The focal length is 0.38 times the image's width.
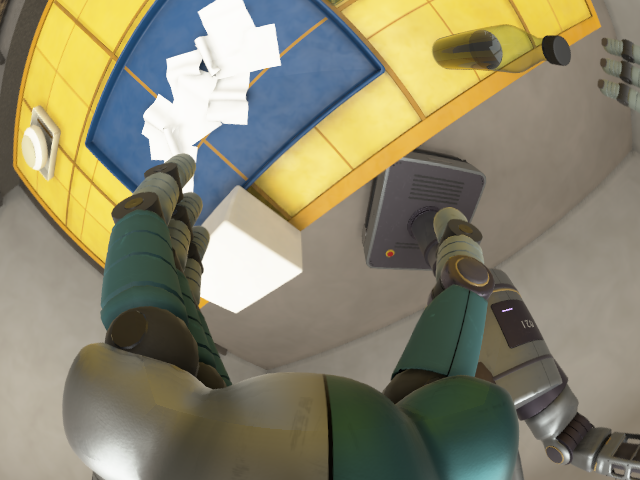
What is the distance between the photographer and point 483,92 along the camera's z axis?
1.206ft

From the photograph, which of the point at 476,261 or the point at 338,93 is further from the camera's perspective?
the point at 338,93

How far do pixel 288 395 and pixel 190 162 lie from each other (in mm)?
187

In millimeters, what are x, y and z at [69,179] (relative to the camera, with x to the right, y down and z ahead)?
(-854, -206, 492)

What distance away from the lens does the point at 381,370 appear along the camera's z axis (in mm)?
1858

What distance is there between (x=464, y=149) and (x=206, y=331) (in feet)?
4.792

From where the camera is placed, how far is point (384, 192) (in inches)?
40.85

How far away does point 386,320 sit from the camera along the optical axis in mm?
2093

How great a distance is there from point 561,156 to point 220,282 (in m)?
2.151

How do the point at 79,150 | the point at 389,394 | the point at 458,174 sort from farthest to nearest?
the point at 458,174, the point at 79,150, the point at 389,394

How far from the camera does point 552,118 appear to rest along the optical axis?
914mm

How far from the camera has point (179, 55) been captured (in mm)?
337

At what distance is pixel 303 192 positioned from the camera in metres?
0.544

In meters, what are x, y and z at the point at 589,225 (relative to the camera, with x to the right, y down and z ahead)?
(2.195, -0.118, 1.089)

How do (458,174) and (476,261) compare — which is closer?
(476,261)

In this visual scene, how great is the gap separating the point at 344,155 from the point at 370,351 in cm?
204.8

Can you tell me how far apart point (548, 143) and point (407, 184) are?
1.216 meters

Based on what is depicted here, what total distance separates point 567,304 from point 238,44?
215.9 centimetres

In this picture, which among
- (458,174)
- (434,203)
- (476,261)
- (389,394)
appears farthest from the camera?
(434,203)

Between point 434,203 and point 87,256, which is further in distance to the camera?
point 87,256

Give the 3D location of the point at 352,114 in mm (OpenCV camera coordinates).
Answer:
(64, -249, 435)

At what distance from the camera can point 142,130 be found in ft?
1.412

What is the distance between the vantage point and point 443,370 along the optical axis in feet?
0.247
